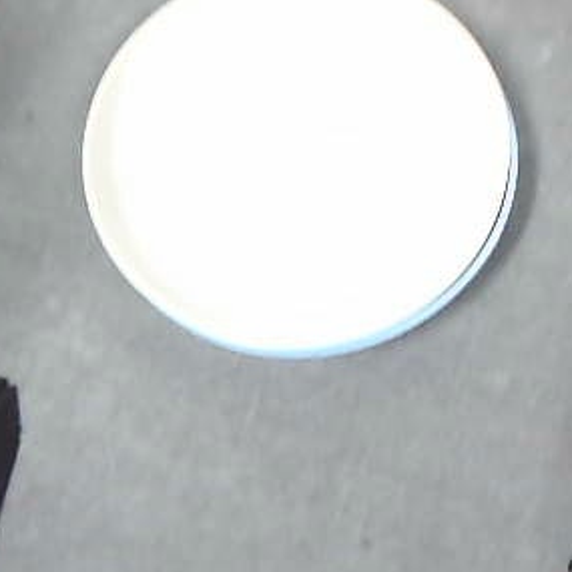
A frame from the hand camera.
Would you mind estimating how wide the white plate seen at (300, 151) is? No need to be exact.
approximately 21 centimeters
Q: distance between the white plate seen at (300, 151) and the blue plate seen at (500, 209)? No need to be exact.
approximately 11 centimeters
How far away does the blue plate seen at (500, 209) sit from the point where this was shot? No need to be exact.
approximately 41 centimeters
If I'm looking through this camera, how far away is the white plate seen at (300, 151)? No need to be exact.
approximately 46 centimeters
